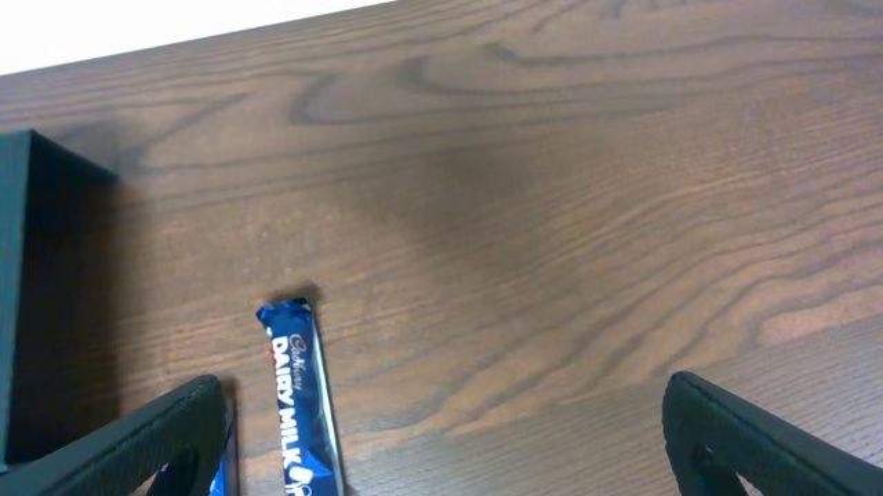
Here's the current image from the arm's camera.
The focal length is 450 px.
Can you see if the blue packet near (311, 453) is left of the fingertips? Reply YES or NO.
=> YES
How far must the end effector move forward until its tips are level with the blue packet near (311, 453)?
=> 0.112 meters
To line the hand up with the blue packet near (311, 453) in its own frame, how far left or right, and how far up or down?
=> left: 0.074 meters and down: 0.146 meters
